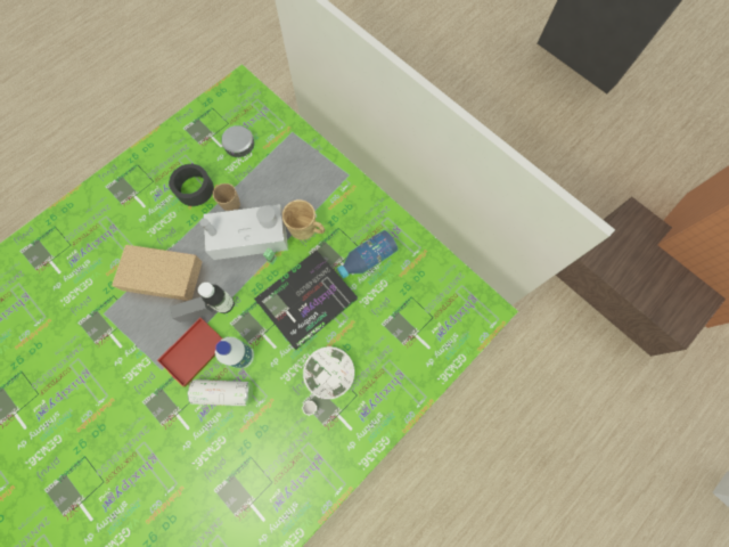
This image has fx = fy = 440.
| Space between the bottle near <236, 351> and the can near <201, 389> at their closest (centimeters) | 3.0 |
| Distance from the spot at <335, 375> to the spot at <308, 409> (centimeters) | 9.8 |
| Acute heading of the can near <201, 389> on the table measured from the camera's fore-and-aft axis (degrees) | 89 |
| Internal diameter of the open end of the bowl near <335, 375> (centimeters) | 11.2 |
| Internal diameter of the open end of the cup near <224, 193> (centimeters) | 5.3 |
